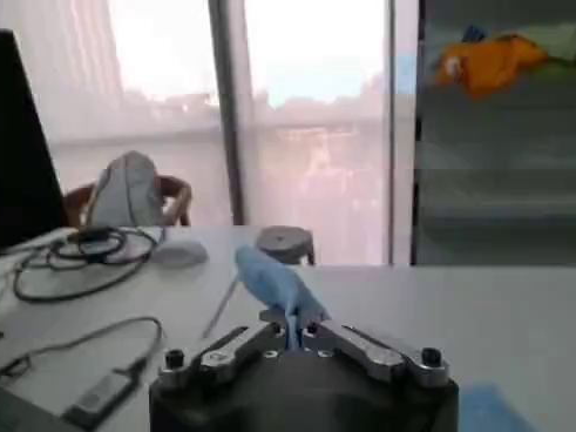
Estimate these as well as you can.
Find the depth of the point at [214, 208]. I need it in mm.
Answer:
1927 mm
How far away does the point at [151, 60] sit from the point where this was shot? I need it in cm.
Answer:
174.4 cm
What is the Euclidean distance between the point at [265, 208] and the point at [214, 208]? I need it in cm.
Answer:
27.0 cm
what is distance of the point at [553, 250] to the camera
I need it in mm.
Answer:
1464 mm
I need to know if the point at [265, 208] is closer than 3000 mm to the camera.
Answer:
Yes
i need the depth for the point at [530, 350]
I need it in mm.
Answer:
430 mm
